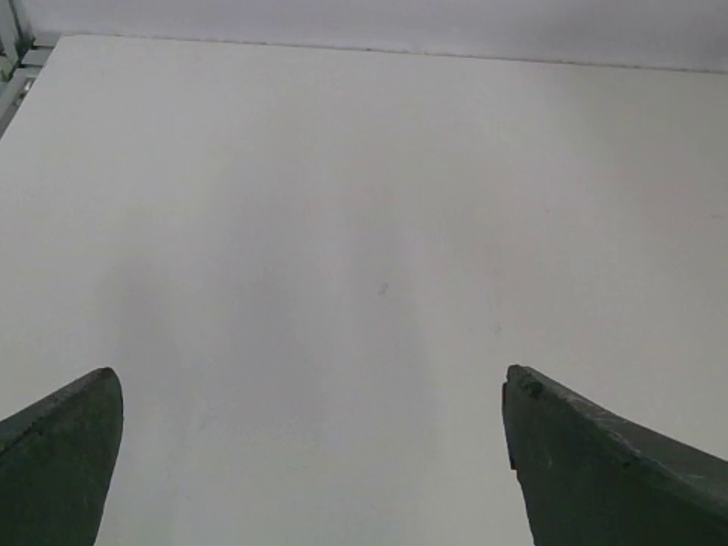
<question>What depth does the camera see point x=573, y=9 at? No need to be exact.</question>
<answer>It's about 20 in away.</answer>
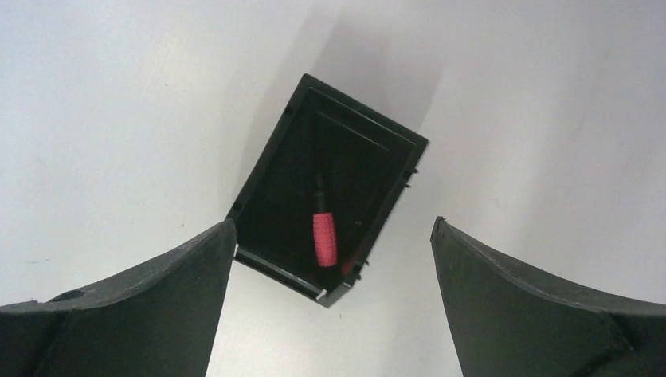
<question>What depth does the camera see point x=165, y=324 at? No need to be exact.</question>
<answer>It's about 3 in away.</answer>
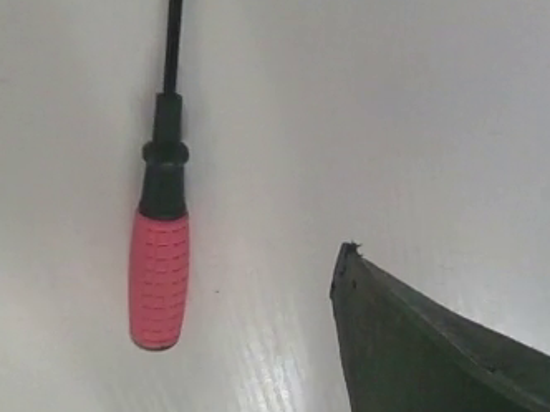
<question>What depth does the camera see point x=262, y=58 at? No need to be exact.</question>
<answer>It's about 9 in away.</answer>
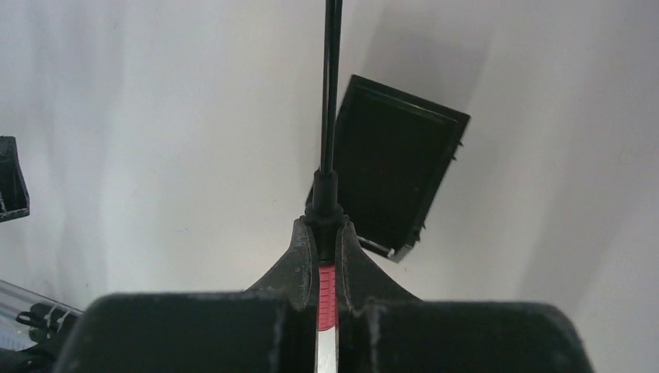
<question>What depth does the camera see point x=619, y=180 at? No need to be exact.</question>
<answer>It's about 14 in away.</answer>
